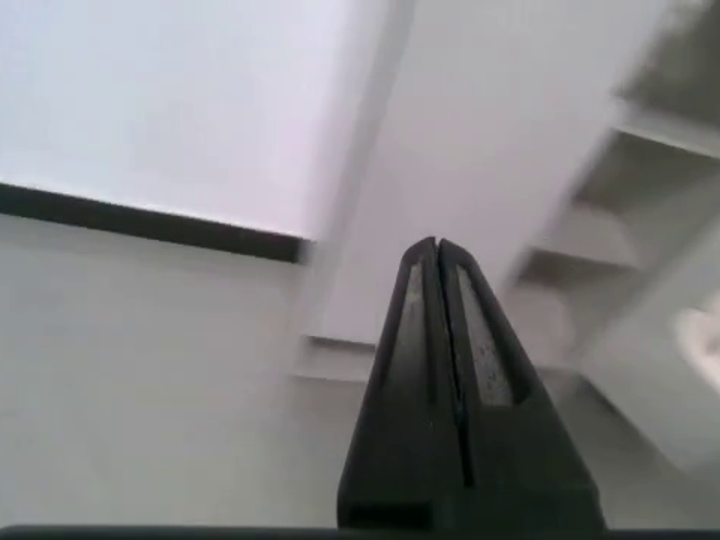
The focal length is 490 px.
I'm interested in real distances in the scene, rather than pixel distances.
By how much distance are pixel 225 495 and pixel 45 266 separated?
428 mm

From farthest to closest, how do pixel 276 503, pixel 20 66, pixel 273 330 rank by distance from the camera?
pixel 273 330, pixel 276 503, pixel 20 66

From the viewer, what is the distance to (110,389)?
2.284ft

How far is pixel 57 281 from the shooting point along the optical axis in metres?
0.75

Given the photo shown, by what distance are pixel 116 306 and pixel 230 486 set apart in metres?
0.33

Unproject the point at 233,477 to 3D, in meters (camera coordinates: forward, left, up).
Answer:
(0.655, 0.168, -0.276)

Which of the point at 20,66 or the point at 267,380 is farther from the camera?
the point at 267,380

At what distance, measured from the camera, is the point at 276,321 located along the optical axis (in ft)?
2.60

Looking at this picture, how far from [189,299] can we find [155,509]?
306mm

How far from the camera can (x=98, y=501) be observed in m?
0.60

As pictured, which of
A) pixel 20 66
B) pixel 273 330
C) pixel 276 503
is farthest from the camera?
pixel 273 330

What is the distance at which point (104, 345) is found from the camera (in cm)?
73.5

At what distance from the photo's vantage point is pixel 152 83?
0.56 metres

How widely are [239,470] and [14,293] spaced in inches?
16.41

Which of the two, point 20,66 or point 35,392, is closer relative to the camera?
point 20,66

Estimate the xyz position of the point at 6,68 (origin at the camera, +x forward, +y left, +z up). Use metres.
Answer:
(0.528, 0.361, 0.207)

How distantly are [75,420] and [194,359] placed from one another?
0.17m

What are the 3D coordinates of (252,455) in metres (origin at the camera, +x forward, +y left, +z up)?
(0.679, 0.147, -0.256)

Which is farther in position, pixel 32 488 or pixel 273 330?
pixel 273 330

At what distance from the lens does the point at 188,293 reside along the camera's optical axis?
0.80 m

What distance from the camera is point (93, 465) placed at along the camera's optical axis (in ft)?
2.07

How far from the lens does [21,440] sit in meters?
0.63

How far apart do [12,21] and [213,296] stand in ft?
1.40
